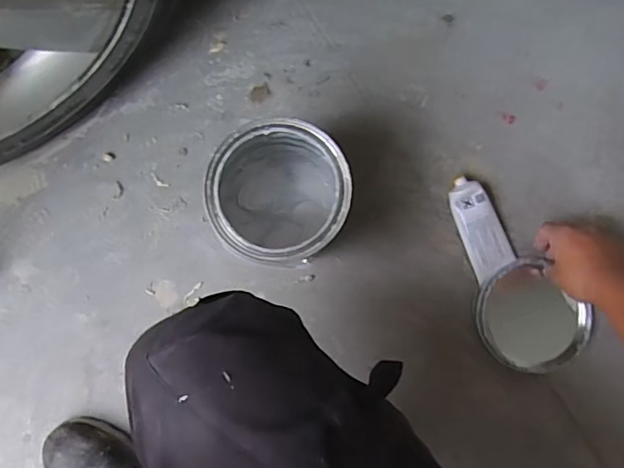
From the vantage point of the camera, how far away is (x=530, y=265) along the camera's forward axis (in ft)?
2.248

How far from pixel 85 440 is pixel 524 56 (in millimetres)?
744

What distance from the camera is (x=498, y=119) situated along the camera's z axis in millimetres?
697

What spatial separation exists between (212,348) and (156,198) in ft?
1.091

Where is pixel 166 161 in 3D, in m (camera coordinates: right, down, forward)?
(-0.196, -0.098, 0.681)

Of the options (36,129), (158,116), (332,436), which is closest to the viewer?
(332,436)

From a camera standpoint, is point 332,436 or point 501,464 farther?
point 501,464

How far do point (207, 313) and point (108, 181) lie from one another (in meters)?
0.329

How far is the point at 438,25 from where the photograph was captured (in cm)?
70.9

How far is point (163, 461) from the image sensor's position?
1.307 ft

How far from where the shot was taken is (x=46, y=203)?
675 mm

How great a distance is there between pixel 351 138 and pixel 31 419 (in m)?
0.556

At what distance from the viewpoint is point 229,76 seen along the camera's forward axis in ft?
2.276

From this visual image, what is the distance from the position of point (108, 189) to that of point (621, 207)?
0.670 meters

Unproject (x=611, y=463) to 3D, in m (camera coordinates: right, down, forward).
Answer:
(0.357, 0.274, 0.643)

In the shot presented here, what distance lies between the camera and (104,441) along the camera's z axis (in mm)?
612

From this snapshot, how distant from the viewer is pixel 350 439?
14.31 inches

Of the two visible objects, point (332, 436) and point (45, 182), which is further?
point (45, 182)

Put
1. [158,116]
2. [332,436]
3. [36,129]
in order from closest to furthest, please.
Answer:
[332,436]
[36,129]
[158,116]

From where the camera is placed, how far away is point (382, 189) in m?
0.683

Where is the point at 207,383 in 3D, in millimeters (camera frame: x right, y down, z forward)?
(-80, 114, 390)

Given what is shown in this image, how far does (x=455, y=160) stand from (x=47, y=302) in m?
0.568
